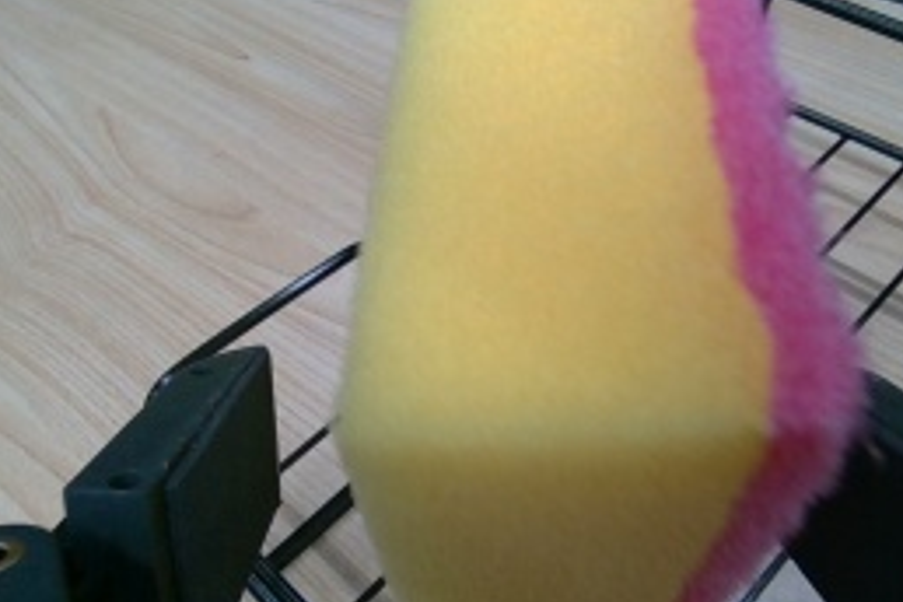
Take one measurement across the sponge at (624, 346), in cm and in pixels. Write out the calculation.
Physical span ≈ 2.8 cm
Opposite edges: (351, 346), (852, 346)
Span in the image = 852 - 351 = 501 px
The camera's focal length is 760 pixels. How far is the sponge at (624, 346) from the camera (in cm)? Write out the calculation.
Depth = focal length · physical span / span in the image = 760 · 2.8 / 501 = 4.2 cm
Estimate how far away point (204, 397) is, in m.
0.089
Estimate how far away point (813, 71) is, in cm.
27.9
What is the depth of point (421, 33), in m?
0.064
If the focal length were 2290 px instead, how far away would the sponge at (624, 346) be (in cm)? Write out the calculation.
Depth = focal length · physical span / span in the image = 2290 · 2.8 / 501 = 12.8 cm
